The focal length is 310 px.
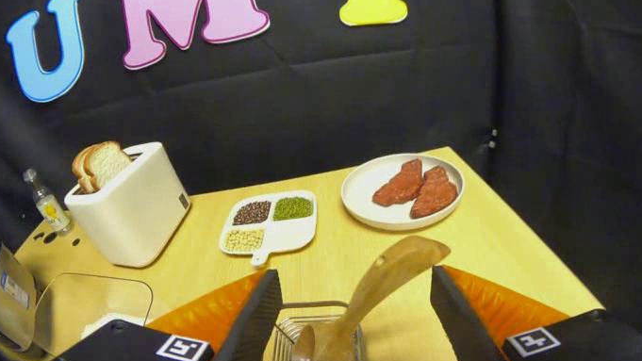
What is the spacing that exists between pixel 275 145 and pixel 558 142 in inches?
27.53

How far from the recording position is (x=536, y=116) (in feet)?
2.000

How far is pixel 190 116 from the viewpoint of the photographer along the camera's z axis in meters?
0.626

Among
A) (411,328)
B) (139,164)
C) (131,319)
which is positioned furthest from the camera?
(139,164)

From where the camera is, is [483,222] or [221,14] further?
[221,14]

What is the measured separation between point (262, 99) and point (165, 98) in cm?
22.9

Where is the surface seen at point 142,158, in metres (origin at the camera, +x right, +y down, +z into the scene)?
(-0.306, -0.031, 0.451)

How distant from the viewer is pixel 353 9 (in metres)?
0.552

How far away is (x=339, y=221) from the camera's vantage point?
1.504 ft

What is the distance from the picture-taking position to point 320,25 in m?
0.563

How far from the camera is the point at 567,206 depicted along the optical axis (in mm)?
593

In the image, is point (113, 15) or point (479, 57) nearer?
point (113, 15)

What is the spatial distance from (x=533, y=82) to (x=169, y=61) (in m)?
0.871

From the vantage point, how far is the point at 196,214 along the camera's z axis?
0.556 m

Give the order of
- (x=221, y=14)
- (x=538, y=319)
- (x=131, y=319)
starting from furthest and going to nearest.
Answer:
(x=221, y=14) > (x=131, y=319) > (x=538, y=319)

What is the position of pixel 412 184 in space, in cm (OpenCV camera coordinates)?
(14.8, 0.9, 47.8)

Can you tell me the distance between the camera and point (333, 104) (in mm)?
658

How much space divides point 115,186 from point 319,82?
47.2 cm

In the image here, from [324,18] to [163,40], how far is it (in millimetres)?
363

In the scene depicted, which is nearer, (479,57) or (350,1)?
(350,1)

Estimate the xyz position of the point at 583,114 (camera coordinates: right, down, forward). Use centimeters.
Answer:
(59.8, -14.9, 48.2)

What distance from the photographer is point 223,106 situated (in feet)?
2.050

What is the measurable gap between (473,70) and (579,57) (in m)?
0.291
